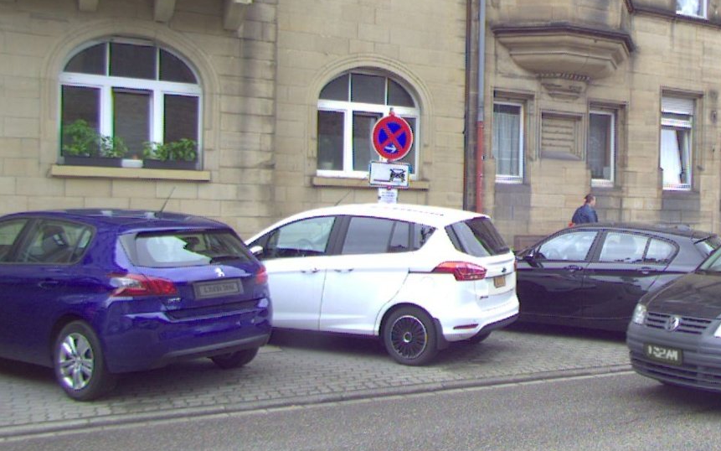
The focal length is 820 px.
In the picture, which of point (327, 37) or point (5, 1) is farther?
point (327, 37)

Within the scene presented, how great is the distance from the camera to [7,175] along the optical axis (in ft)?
40.5

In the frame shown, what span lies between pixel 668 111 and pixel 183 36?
1087 cm

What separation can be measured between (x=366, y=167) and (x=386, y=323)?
3.29m

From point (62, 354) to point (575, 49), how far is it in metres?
11.2

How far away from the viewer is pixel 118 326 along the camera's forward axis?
6878 millimetres

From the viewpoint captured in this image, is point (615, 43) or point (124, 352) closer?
point (124, 352)

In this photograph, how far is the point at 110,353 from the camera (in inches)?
274

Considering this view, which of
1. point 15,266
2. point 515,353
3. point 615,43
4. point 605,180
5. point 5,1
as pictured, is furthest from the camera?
point 605,180

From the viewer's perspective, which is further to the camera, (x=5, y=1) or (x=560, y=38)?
(x=560, y=38)

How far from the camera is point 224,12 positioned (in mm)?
13009

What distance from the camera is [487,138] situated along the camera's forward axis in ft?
51.6

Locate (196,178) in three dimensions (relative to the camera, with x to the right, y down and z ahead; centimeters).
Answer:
(-245, -69, 1324)

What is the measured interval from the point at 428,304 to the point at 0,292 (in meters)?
3.78

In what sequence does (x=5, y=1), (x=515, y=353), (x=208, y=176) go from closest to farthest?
(x=515, y=353), (x=5, y=1), (x=208, y=176)

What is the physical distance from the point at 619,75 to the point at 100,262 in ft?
41.5

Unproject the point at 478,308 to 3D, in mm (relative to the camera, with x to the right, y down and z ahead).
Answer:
(1224, 828, 8429)

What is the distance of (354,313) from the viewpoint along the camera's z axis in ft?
28.9

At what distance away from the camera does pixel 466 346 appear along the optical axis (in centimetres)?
899

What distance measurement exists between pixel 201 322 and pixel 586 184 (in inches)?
436

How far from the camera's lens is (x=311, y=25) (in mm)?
14259

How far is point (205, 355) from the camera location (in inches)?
338

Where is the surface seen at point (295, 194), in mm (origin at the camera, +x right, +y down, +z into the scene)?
(-1050, -496, 14272)
